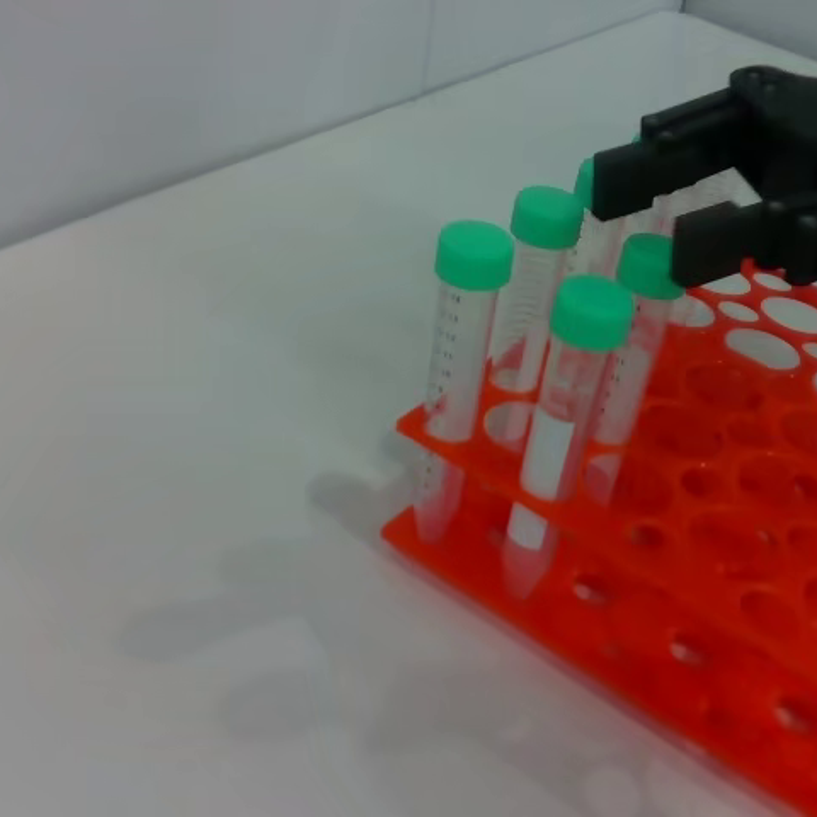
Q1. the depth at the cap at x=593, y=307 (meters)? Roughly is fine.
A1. It's 0.26m away.

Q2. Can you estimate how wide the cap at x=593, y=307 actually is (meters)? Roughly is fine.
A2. Probably around 0.02m.

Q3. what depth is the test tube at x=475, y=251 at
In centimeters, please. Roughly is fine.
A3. Roughly 27cm from the viewpoint.

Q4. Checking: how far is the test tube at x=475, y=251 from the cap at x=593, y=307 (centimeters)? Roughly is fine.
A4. Estimated: 4cm.

